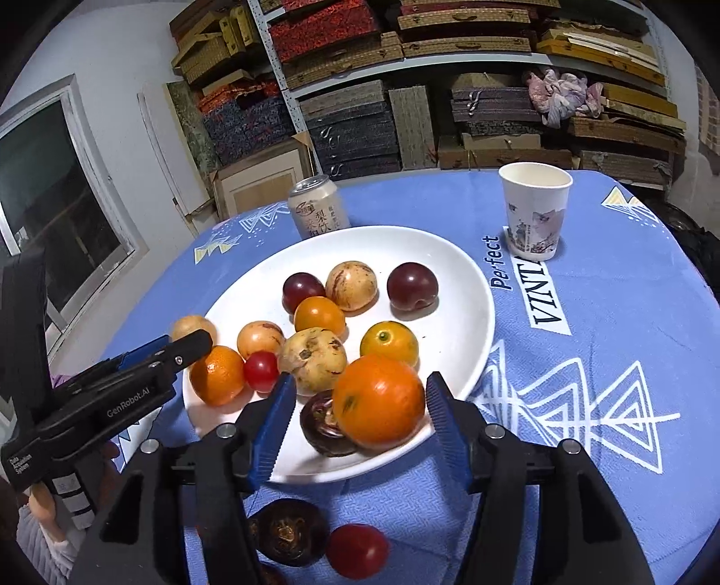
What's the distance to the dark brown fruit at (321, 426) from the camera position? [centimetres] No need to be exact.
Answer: 14
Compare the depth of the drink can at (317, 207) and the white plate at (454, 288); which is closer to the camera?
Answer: white plate
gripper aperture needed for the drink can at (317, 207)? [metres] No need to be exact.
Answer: 0.06
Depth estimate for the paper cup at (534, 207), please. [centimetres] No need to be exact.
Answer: 19
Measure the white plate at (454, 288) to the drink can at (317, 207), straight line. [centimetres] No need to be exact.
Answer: 18
